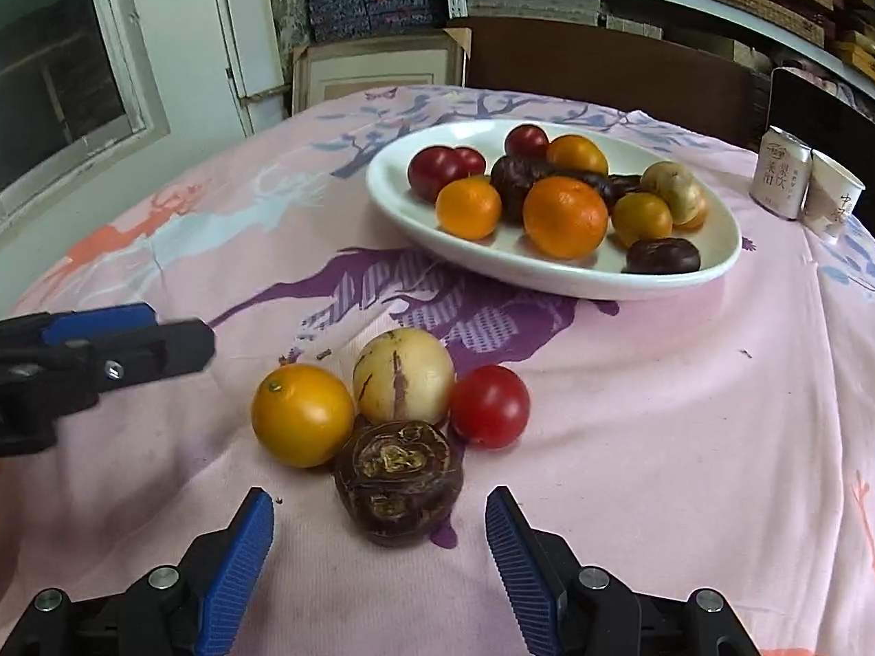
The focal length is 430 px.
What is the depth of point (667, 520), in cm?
12.2
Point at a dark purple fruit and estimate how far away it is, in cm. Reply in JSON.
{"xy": [400, 481], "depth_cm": 12.7}
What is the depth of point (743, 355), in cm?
16.1
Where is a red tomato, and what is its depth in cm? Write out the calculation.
Pixel: (491, 406)
Endpoints: (476, 447), (503, 366)
Apparent size = sqrt((503 - 476)^2 + (447 - 366)^2) = 85 px
True size: about 3.0 cm
Distance from the camera = focal length * true size / apparent size = 430 * 3.0 / 85 = 15.2 cm
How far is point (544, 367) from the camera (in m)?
0.175
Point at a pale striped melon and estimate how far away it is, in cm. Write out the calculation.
Pixel: (403, 377)
Endpoints: (352, 373), (455, 377)
Apparent size = sqrt((455 - 352)^2 + (377 - 373)^2) = 103 px
True size: about 3.7 cm
Distance from the camera = focal length * true size / apparent size = 430 * 3.7 / 103 = 15.4 cm
